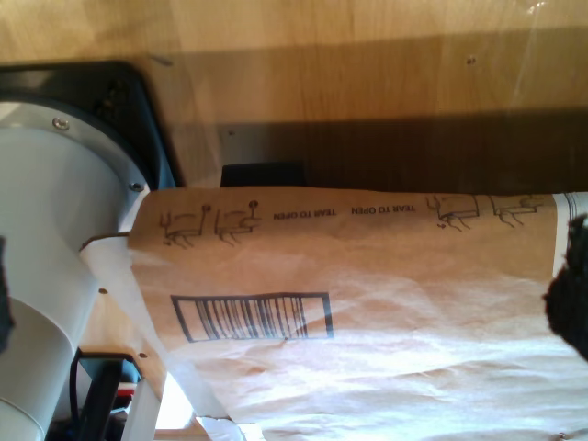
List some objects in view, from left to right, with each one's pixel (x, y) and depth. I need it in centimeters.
- black plastic part: [102, 393]; 51.1 cm
- black plastic part: [282, 174]; 29.7 cm

